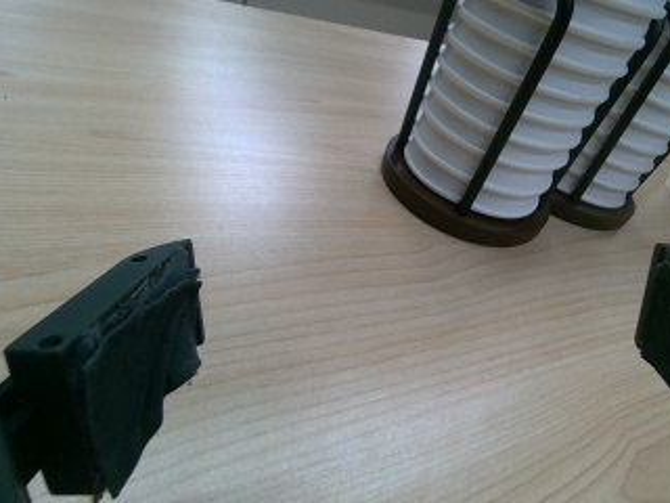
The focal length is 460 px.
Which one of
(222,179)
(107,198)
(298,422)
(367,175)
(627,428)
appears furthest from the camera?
(367,175)

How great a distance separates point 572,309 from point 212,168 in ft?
0.65

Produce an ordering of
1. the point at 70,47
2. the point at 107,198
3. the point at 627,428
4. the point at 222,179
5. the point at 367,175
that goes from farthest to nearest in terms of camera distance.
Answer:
the point at 70,47, the point at 367,175, the point at 222,179, the point at 107,198, the point at 627,428

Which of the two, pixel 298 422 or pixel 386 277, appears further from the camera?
pixel 386 277

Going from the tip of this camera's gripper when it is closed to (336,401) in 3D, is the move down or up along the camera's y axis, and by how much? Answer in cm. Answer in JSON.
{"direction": "down", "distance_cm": 4.9}

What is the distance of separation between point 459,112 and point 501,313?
99 millimetres

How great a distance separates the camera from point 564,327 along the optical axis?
21.0cm

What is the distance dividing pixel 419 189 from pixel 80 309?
0.20 m

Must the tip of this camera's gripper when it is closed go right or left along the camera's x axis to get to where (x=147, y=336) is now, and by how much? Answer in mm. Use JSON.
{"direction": "left", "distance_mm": 48}

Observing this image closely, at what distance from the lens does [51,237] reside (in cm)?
17.8

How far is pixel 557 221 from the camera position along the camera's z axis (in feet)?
0.94

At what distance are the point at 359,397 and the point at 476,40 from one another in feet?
0.54

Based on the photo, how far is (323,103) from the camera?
0.33 metres

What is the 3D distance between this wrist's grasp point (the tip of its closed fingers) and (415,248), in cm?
12.0

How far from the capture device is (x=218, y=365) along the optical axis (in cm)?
15.4

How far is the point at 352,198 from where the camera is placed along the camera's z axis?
0.25m

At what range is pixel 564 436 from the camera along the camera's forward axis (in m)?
0.16

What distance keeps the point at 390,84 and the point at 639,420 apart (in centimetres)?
31.3

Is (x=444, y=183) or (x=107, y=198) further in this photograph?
(x=444, y=183)

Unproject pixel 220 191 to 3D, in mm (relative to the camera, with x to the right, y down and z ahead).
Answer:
(-54, -29, 223)

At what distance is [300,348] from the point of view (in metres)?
0.17

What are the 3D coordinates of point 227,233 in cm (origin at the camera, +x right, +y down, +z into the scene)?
(-4.6, -0.8, 20.3)

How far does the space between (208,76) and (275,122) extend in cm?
6.5

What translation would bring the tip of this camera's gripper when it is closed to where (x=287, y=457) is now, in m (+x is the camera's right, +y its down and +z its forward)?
(-0.033, 0.059, 0.026)

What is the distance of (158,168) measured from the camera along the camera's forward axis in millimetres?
225

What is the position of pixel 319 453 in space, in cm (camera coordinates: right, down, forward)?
(-0.4, 6.2, 13.9)

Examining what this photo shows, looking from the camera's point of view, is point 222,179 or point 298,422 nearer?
point 298,422
